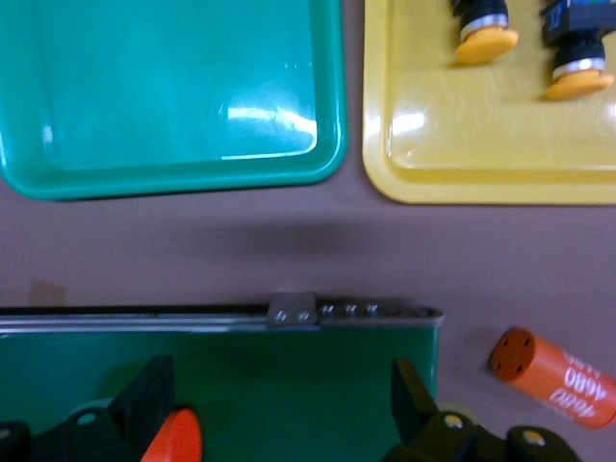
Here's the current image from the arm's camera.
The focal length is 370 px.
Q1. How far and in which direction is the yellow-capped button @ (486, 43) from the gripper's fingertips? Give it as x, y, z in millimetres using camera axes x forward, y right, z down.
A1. (84, 129, -187)

